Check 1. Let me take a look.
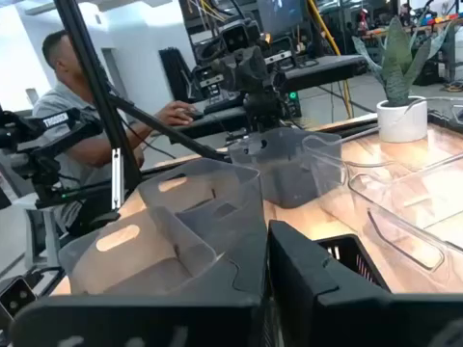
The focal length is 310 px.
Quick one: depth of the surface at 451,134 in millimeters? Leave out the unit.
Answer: 603
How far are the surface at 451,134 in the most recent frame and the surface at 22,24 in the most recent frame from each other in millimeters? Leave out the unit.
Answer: 5373
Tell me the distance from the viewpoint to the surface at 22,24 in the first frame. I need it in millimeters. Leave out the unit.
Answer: 4353
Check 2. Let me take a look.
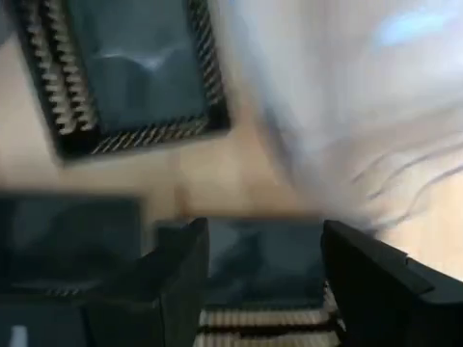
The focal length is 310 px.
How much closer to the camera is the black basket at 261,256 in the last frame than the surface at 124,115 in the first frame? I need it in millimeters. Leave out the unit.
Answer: 526
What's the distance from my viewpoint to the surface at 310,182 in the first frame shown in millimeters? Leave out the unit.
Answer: 495
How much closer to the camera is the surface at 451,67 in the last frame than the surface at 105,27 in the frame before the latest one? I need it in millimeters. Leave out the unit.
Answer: 4380
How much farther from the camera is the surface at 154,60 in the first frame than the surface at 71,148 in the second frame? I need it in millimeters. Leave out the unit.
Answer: 4460
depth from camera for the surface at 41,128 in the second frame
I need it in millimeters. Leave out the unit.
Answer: 230
